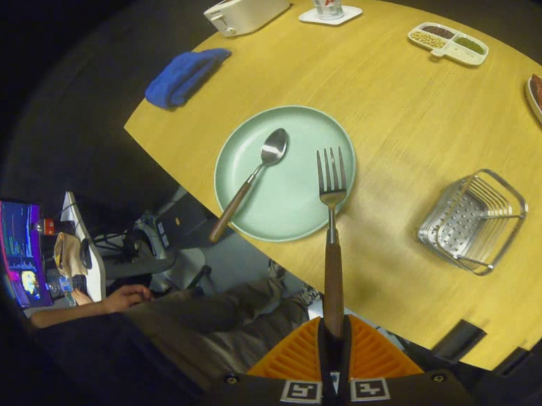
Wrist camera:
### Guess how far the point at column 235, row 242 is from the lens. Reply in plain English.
That's 1291mm.

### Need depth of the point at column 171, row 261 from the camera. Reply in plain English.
Around 1417mm.

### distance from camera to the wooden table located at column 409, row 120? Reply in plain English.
About 276mm.

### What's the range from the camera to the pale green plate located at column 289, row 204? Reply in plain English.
I'd say 326mm.

